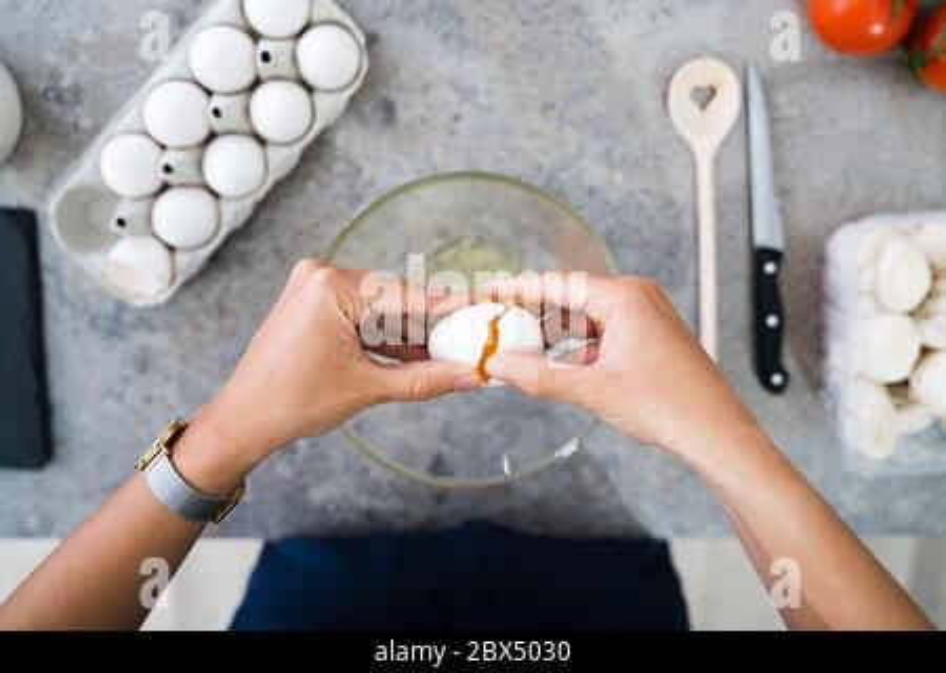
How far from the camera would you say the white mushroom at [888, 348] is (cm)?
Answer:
That's 77 centimetres.
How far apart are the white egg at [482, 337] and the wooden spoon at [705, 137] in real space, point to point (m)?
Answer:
Roughly 0.24 metres in a straight line.
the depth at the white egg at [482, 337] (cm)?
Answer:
About 69 centimetres from the camera.
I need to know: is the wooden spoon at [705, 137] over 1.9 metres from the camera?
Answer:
no
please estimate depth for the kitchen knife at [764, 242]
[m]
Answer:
About 0.84 metres.
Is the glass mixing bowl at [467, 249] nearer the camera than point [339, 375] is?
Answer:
no
